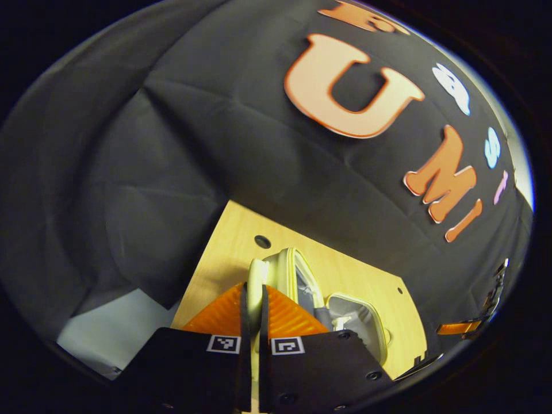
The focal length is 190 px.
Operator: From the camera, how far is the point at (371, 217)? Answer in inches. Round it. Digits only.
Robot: 23
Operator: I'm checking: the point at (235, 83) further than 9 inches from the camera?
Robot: yes
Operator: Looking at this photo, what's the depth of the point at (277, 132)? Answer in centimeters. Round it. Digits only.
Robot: 47
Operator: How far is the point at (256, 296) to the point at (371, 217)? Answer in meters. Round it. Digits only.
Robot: 0.60
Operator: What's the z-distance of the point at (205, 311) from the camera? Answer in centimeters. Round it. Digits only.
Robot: 8
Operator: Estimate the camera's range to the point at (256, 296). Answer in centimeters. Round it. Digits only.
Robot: 11
